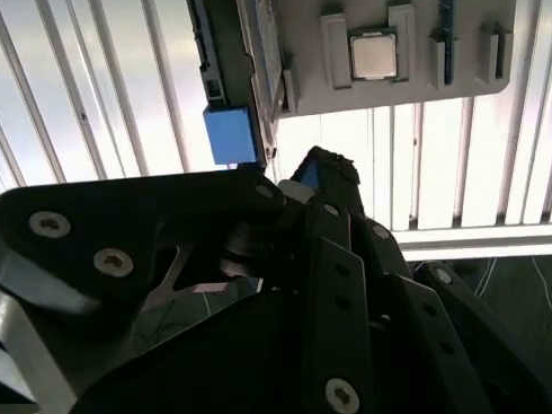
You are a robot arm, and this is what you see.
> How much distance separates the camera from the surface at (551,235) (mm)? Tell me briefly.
Looks like 403 mm.
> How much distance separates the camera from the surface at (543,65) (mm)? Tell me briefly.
Looks like 329 mm.
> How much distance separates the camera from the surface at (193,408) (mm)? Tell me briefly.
Looks like 61 mm.
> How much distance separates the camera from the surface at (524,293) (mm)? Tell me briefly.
Looks like 1459 mm.
